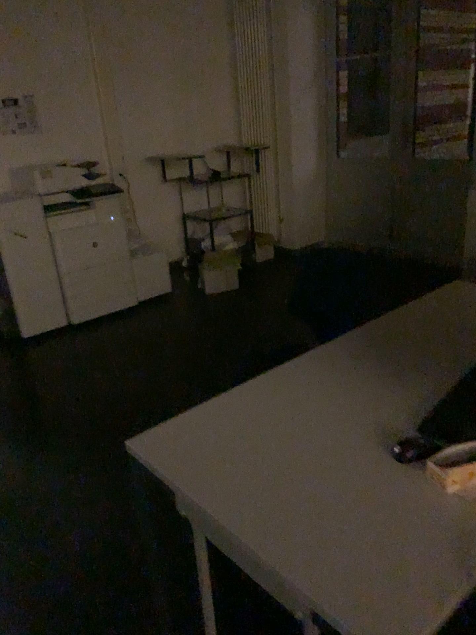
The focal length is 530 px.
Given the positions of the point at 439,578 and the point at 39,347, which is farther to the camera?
the point at 39,347

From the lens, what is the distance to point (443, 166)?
178 inches

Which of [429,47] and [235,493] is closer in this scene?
[235,493]

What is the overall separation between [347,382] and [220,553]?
569mm

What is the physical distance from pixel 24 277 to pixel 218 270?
1594 millimetres

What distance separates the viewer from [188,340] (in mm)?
3643

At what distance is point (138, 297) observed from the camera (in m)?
4.46

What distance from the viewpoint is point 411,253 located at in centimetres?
489

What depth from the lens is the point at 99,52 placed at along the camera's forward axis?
14.7ft

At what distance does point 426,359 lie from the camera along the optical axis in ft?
5.28

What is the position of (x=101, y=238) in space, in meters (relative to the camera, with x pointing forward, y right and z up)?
(4.06, -1.03, 0.55)

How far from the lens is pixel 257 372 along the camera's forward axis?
2459 millimetres

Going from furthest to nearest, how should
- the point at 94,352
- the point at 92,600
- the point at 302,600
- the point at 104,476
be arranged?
the point at 94,352, the point at 104,476, the point at 92,600, the point at 302,600

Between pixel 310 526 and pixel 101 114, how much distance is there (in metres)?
4.39

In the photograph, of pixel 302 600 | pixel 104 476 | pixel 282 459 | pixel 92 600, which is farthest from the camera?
pixel 104 476

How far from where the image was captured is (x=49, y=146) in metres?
4.38

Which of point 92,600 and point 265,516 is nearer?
point 265,516

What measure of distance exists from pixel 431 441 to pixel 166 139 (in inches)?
172

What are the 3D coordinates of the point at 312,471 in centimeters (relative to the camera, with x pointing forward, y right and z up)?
(117, 17, -35)

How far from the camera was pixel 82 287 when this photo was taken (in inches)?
160

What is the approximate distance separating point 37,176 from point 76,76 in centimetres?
109

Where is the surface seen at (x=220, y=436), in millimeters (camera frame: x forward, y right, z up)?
(1314, -40, -311)

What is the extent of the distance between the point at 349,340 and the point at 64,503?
4.48 ft
